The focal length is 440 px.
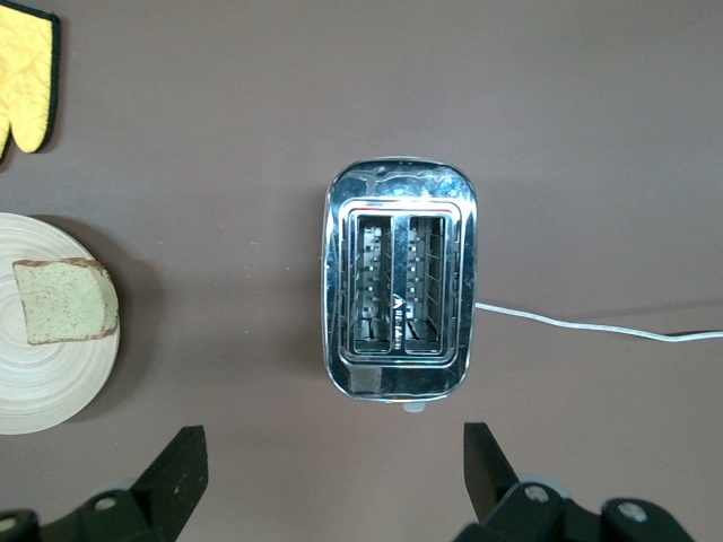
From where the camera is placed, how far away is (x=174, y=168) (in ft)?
1.978

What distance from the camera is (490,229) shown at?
2.016 feet

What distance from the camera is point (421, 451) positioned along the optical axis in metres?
0.648

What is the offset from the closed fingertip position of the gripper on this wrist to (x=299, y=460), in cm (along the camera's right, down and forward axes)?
(-8.5, 22.0, 48.5)

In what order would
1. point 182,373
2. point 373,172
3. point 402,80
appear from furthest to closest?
point 182,373 → point 402,80 → point 373,172

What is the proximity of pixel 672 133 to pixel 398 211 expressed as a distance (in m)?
0.451

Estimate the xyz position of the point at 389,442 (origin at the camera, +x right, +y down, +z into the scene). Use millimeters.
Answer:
(37, 251, 647)

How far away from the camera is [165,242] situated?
0.614 meters

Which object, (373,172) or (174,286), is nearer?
(373,172)

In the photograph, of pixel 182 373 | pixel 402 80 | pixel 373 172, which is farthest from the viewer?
pixel 182 373

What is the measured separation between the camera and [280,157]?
0.602 m

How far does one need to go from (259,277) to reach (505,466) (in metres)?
0.537

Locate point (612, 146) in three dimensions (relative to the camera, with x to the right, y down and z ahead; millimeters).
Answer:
(346, -176, 603)

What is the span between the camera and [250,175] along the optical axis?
604 mm

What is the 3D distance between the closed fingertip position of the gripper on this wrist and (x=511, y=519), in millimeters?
81

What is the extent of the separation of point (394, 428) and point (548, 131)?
0.476 metres

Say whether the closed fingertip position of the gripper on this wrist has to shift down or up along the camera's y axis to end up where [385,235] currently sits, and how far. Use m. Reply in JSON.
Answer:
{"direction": "up", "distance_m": 0.101}

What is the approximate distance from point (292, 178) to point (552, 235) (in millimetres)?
375

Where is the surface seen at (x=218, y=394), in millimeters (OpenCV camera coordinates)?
(-213, 178, 638)

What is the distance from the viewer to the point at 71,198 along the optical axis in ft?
1.991

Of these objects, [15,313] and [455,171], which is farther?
[15,313]

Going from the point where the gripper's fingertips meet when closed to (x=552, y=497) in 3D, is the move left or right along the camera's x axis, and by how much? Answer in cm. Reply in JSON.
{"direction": "right", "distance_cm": 5.5}

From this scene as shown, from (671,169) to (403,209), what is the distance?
43.8cm

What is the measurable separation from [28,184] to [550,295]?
0.752 meters

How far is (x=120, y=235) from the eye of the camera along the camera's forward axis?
2.012 ft

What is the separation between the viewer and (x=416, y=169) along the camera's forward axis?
430 mm

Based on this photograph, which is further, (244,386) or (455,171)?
(244,386)
